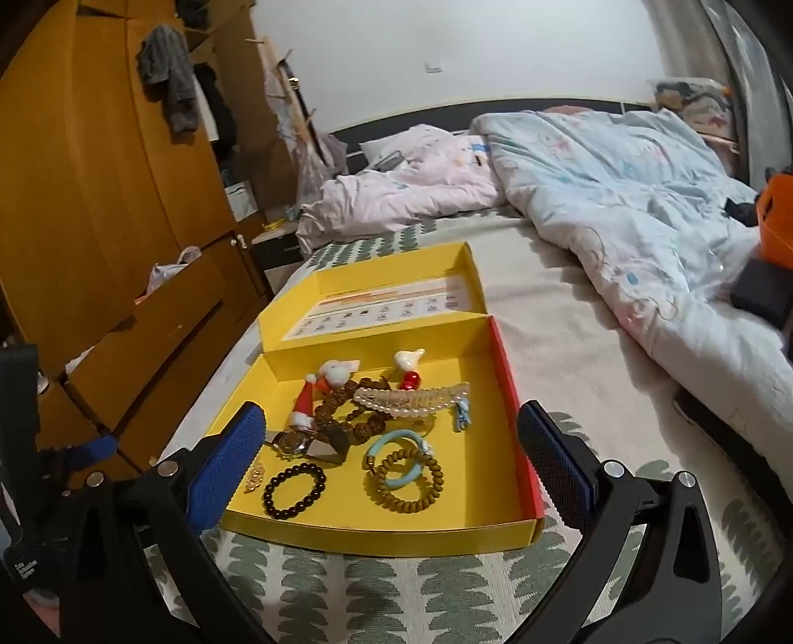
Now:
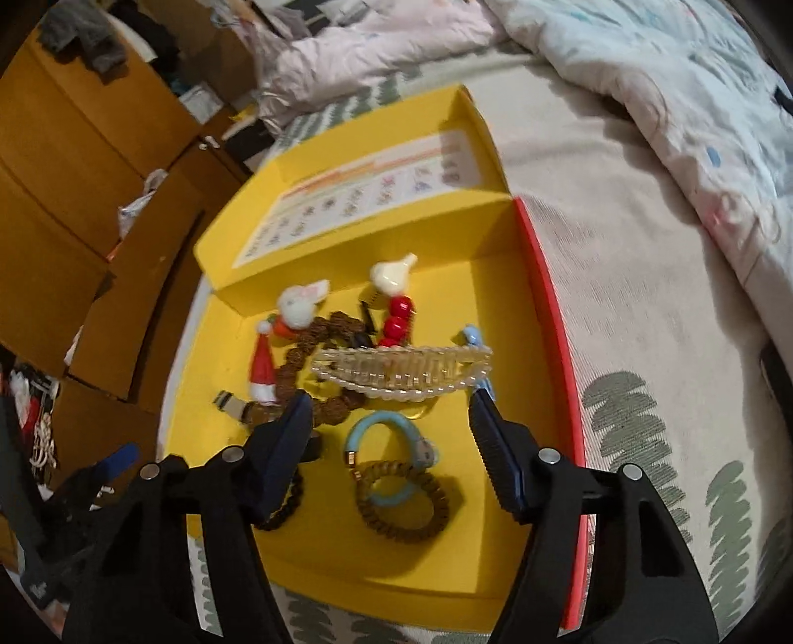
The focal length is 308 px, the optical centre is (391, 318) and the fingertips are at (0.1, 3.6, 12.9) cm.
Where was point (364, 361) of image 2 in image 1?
[390, 395]
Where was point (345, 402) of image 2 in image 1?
[371, 426]
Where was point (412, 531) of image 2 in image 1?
[413, 499]
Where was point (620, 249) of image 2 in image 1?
[558, 349]
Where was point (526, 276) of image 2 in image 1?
[493, 368]
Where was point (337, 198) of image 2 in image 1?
[370, 310]
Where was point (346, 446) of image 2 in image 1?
[367, 454]
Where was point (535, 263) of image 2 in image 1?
[499, 356]
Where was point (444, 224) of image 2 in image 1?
[445, 331]
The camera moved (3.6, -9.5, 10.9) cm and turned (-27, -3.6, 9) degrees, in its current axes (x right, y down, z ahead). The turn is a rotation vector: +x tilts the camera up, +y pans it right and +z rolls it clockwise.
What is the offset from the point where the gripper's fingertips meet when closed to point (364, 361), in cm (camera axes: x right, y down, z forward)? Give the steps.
Match in image 1: (390, 395)
Lens distortion: small
Corrected for the turn = (390, 395) rotated by (27, 3.6, -9) degrees = (410, 245)
Parallax in y = 245 - 361 = -116 px
Pixels from centre = 245 - 318 = -73 px
Depth = (focal length · move down - pixels from centre · move ahead) / parallax = (308 · (-9.5) - (-73) · 10.9) / (-116) = (-2926 - (-795.7)) / (-116) = -2130.3 / (-116) = 18.4 cm
Right of the camera = (x - centre x) · depth / focal length = (364 - 391) · 18.4 / 308 = -1.6 cm
Down from the camera = (y - centre y) · depth / focal length = (361 - 318) · 18.4 / 308 = 2.6 cm
Offset = (right, down, depth) - fingertips = (-1.6, 2.6, 18.4) - (0.1, 3.6, 12.9) = (-1.7, -1.0, 5.5) cm
Between the fingers? no
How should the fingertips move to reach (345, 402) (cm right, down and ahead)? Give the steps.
Match in image 1: (371, 426)
Lens distortion: small
Corrected for the turn = (371, 426) rotated by (27, 3.6, -9) degrees = (396, 277)
Parallax in y = 277 - 402 = -125 px
Pixels from centre = 277 - 318 = -41 px
Depth = (focal length · move down - pixels from centre · move ahead) / parallax = (308 · (-9.5) - (-41) · 10.9) / (-125) = (-2926 - (-446.9)) / (-125) = -2479.1 / (-125) = 19.8 cm
Right of the camera ≈ -3.0 cm
Down from the camera ≈ 5.6 cm
Offset = (right, down, depth) - fingertips = (-3.0, 5.6, 19.8) - (0.1, 3.6, 12.9) = (-3.1, 2.0, 6.9) cm
Between the fingers? no
